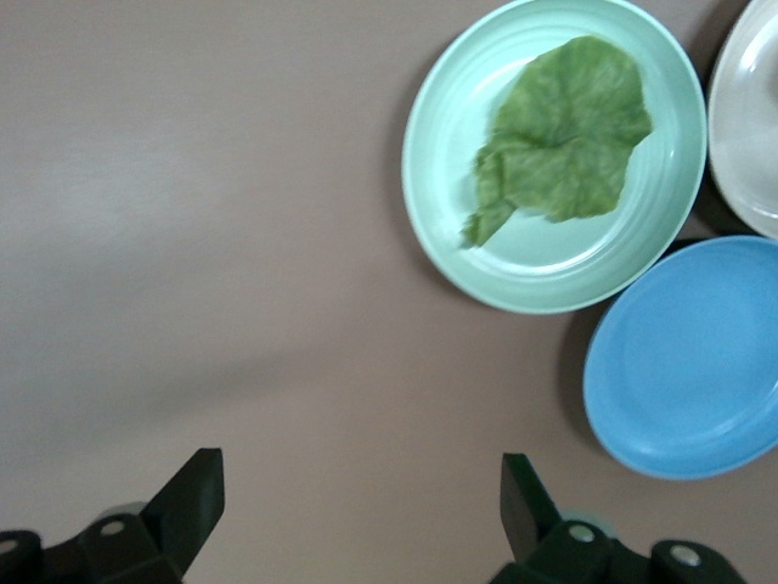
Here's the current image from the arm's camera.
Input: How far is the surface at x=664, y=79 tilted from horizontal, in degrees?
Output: 43 degrees.
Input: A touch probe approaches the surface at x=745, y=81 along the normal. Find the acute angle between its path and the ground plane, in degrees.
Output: 85 degrees.
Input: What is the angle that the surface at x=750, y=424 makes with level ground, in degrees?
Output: 23 degrees.
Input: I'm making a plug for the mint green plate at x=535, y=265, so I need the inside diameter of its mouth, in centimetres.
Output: 18.9 centimeters.
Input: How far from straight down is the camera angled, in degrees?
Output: 16 degrees.
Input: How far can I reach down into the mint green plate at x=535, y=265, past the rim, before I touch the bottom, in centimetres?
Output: 2.2 centimeters.
